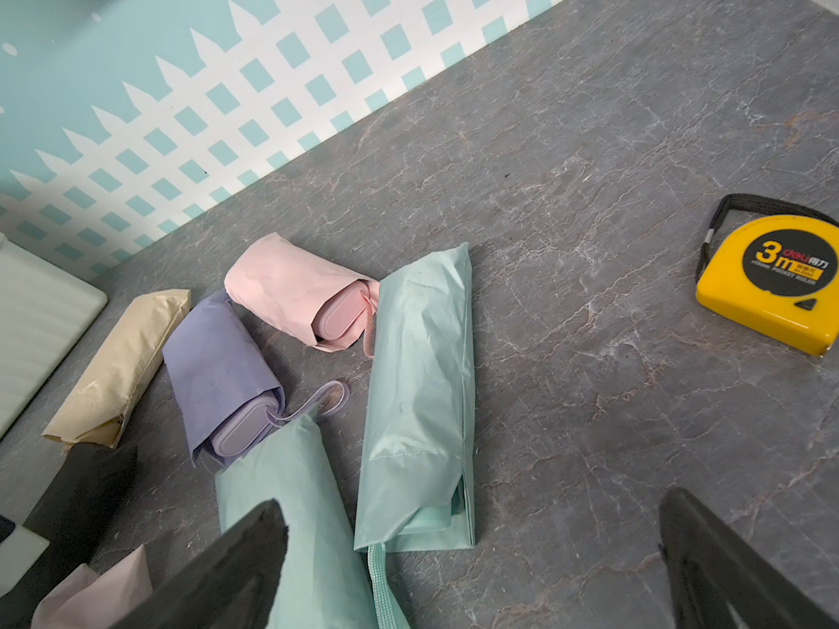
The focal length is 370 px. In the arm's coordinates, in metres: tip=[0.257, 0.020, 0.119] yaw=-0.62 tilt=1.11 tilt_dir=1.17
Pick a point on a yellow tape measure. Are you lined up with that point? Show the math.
Yellow tape measure: pixel (787, 276)
Spot straight below the gripper: (560, 558)
Error right in the image ≈ 0.127 m
Error up in the image ≈ 0.103 m
Image right, in the arm's axes = (cos(yaw), sin(yaw)) = (cos(-0.62), sin(-0.62)) = (0.814, -0.581)
Image up, in the arm's axes = (-sin(yaw), cos(yaw)) = (0.581, 0.814)
Move = error right × image right + error up × image up = 0.127 × (0.814, -0.581) + 0.103 × (0.581, 0.814) = (0.163, 0.010) m
Target = tip + move = (0.257, 0.020) + (0.163, 0.010) = (0.420, 0.030) m
Distance to move = √(0.163² + 0.010²) = 0.163 m
Lined up (within 0.02 m)? 0.163 ≥ 0.02, so no
